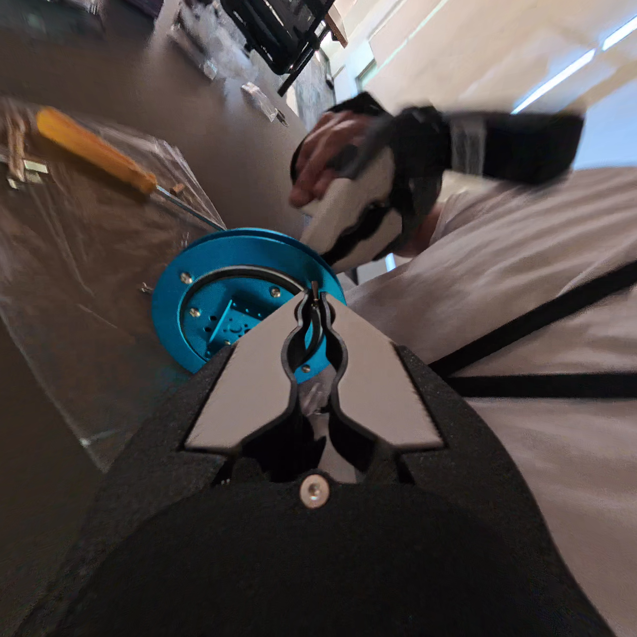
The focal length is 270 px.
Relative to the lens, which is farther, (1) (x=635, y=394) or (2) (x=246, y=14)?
(2) (x=246, y=14)

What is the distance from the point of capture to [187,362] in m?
0.178

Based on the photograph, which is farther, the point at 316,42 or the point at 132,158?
the point at 316,42

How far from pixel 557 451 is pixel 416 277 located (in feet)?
0.655

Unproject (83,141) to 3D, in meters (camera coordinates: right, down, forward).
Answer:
(-0.161, -0.121, 0.183)

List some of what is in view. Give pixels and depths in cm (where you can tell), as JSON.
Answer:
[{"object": "orange-handled screwdriver", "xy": [96, 151], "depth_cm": 18.8}, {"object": "grey tabletop", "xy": [213, 138], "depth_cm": 31.3}, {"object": "clear plastic bag", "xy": [86, 275]}, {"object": "blue round plate assembly", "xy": [220, 275], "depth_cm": 14.7}, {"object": "small dark pin", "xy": [314, 286]}]

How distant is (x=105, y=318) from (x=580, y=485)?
0.292m

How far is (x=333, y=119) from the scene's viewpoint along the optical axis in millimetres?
211

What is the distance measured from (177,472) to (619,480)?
0.695 ft

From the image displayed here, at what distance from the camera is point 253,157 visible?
14.25 inches

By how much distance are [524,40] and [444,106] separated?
2.042ft

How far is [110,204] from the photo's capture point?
0.194 m

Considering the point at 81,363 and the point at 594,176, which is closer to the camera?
the point at 81,363

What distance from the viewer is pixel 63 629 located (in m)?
0.037

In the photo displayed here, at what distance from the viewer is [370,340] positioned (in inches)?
3.84

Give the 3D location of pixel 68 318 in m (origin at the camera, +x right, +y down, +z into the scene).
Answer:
(-0.142, 0.000, 0.151)

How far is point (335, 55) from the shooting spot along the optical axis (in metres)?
4.686

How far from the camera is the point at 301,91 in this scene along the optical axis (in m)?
3.110
